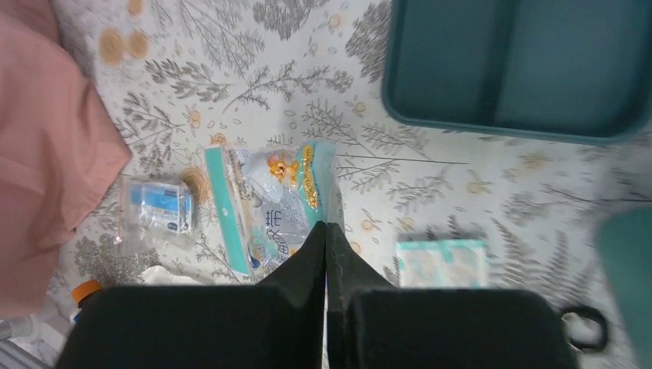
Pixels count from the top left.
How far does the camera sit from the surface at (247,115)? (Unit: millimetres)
309 millimetres
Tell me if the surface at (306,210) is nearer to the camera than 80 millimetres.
No
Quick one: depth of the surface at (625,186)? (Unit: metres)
0.210 metres
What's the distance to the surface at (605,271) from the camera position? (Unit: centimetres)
21.9 centimetres
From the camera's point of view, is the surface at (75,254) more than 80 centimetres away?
No
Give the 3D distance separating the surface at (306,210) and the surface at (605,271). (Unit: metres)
0.214 metres
